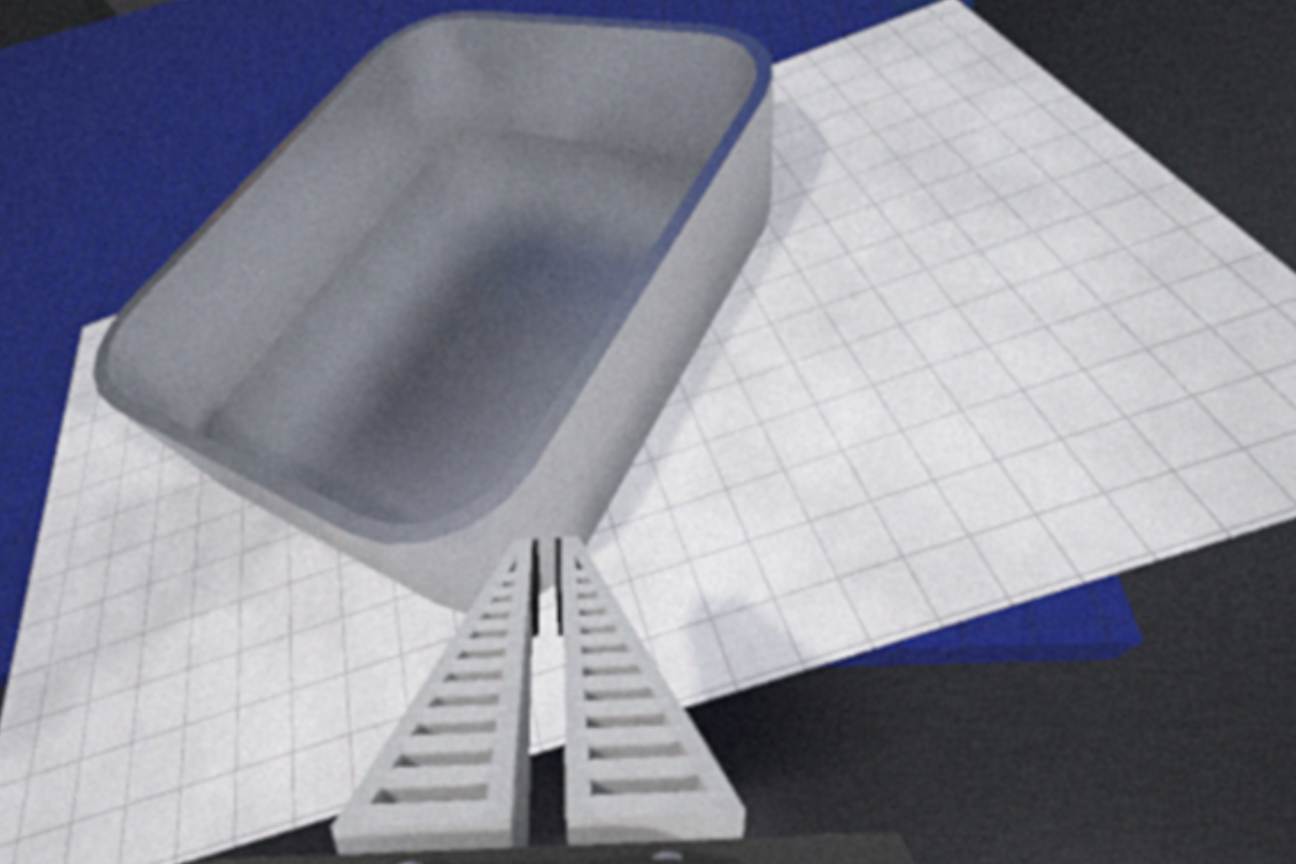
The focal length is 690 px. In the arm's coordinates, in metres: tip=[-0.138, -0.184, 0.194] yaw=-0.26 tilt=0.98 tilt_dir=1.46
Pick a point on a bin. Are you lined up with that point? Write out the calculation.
Bin: pixel (460, 288)
Going straight down, the gripper lands at: (617, 660)
Offset right in the picture ≈ -0.075 m
Offset up in the picture ≈ 0.224 m
Picture right, in the arm's axes = (cos(yaw), sin(yaw)) = (cos(-0.26), sin(-0.26)) = (0.966, -0.257)
Picture up, in the arm's axes = (-sin(yaw), cos(yaw)) = (0.257, 0.966)
Move = offset right × picture right + offset up × picture up = -0.075 × (0.966, -0.257) + 0.224 × (0.257, 0.966) = (-0.015, 0.236) m
Goal = tip + move = (-0.138, -0.184) + (-0.015, 0.236) = (-0.153, 0.052) m
Distance to move = √((-0.015)² + 0.236²) = 0.236 m
Lined up (within 0.02 m)? 0.236 ≥ 0.02, so no
